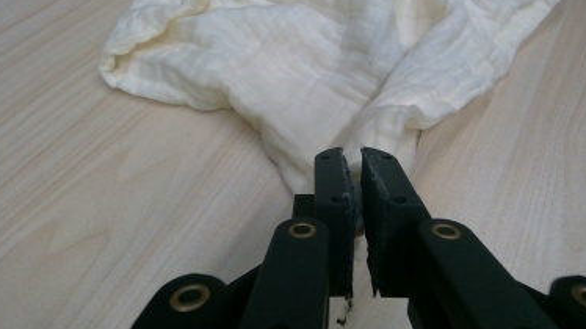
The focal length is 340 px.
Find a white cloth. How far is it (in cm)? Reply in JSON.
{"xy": [342, 52], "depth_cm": 18.4}
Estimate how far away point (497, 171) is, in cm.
15.8
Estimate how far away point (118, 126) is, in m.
0.162
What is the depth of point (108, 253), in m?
0.137
